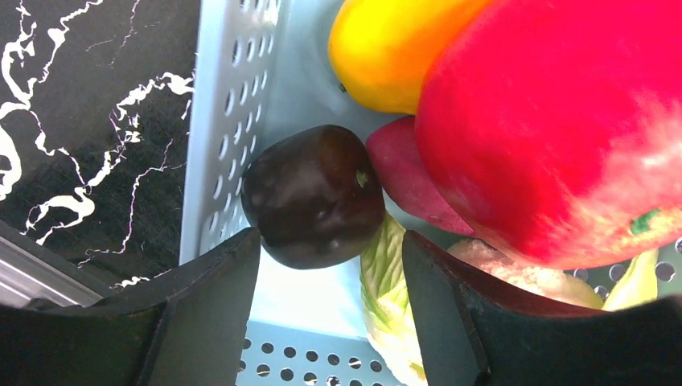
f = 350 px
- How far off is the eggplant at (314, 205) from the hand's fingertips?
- 2.1 centimeters.
